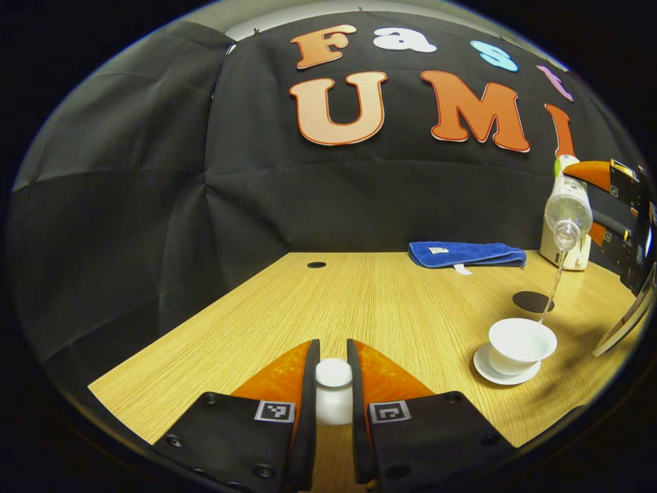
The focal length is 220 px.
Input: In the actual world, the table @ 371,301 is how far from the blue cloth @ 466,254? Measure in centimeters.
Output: 36.6
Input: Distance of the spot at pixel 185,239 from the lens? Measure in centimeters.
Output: 57.1
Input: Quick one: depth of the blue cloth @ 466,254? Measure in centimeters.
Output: 54.9
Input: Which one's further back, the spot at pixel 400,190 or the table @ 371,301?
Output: spot at pixel 400,190
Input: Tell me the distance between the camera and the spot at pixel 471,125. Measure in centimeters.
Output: 47.8
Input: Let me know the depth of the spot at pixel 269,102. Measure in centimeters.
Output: 57.0
